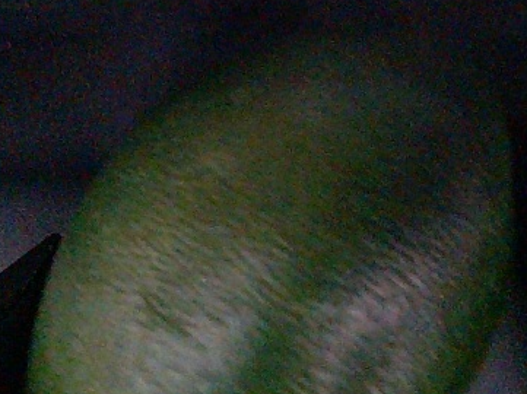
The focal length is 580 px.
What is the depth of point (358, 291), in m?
0.064
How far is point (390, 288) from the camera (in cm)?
6.4
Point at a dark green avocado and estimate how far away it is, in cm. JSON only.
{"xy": [279, 273], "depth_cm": 6.3}
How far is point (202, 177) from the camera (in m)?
0.067
